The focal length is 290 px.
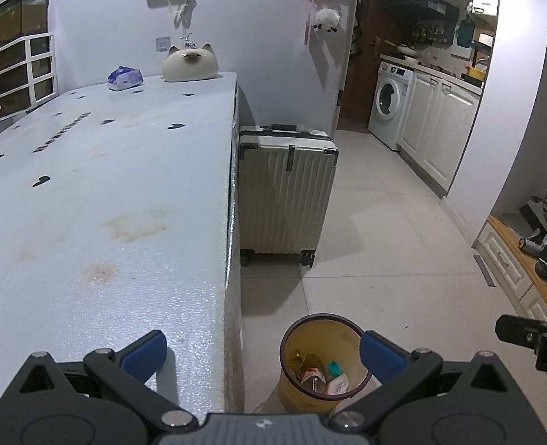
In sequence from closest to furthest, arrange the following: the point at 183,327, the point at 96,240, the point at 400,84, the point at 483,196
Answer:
the point at 183,327 < the point at 96,240 < the point at 483,196 < the point at 400,84

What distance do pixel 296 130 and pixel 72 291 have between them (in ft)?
3.33

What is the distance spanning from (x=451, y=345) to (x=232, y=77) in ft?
4.26

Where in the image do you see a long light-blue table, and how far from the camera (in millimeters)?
[87, 199], 257 millimeters

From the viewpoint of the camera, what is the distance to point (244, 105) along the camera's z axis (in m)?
1.07

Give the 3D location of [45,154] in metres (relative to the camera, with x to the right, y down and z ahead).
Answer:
(-0.369, -0.128, 0.363)

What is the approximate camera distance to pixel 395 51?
2550mm

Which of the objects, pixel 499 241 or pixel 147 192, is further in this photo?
pixel 499 241

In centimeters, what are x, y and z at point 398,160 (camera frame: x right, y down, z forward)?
(114.0, -59.9, 247.8)

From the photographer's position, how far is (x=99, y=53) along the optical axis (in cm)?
84.2

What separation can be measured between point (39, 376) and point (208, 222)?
0.18 m

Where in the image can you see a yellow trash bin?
(291, 391)

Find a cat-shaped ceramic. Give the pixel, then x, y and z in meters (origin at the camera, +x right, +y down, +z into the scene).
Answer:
(190, 63), at (-0.242, -0.493, 0.772)

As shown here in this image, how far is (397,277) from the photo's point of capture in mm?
1268

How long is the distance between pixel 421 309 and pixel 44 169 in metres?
1.34

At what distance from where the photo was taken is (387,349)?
10.6 centimetres

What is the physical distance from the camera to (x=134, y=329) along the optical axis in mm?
149

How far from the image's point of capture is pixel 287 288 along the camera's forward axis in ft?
3.82

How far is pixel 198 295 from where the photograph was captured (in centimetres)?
17.4

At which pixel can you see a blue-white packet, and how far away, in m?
[125,78], 0.741 m

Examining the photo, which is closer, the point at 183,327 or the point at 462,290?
the point at 183,327
